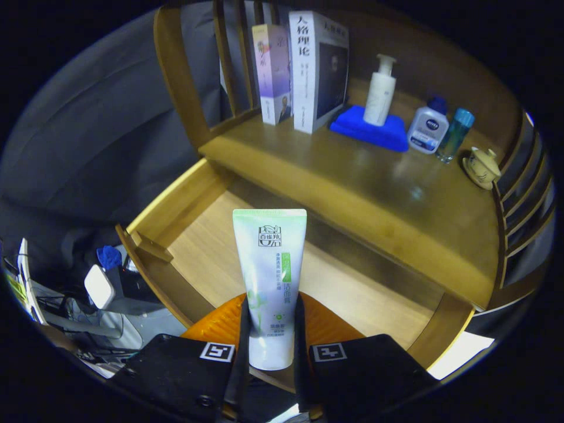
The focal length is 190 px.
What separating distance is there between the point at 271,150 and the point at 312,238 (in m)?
0.168

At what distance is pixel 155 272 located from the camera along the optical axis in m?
0.217

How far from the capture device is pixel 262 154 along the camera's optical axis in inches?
10.84

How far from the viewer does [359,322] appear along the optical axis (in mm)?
218

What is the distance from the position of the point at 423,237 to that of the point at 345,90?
0.332m

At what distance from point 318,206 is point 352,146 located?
0.146 metres

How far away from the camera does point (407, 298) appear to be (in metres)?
0.226

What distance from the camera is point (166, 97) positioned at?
52.1 cm

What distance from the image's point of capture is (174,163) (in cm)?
77.4

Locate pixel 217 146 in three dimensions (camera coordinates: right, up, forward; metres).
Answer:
(-0.107, 0.126, 0.295)

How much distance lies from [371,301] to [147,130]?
0.921 metres

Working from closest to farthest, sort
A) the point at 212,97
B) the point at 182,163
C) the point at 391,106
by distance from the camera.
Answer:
1. the point at 391,106
2. the point at 212,97
3. the point at 182,163

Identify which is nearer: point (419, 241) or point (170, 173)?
point (419, 241)

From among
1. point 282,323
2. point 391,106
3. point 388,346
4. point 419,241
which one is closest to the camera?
point 388,346

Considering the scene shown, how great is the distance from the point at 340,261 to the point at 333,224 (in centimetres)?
10.0

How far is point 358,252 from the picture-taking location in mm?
278

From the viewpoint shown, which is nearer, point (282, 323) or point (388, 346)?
point (388, 346)

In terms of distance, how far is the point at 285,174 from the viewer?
0.249m

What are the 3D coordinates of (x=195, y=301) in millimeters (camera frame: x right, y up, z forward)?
(-122, -145, 227)

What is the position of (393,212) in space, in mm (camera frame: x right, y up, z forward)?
(135, -1, 206)

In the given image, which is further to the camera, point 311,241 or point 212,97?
point 212,97

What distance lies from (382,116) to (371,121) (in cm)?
2.8

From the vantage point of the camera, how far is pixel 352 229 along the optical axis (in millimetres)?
199
